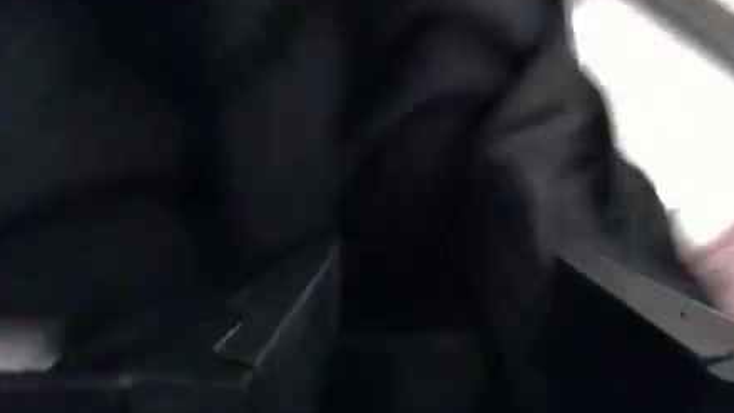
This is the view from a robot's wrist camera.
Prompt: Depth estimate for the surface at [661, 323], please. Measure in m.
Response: 0.068 metres

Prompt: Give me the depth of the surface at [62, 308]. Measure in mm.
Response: 110 millimetres

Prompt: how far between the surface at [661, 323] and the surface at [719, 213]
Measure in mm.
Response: 258 millimetres

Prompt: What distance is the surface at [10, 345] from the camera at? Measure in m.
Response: 0.108 metres

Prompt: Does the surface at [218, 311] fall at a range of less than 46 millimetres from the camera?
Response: nope

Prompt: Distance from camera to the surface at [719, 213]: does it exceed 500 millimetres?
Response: nope

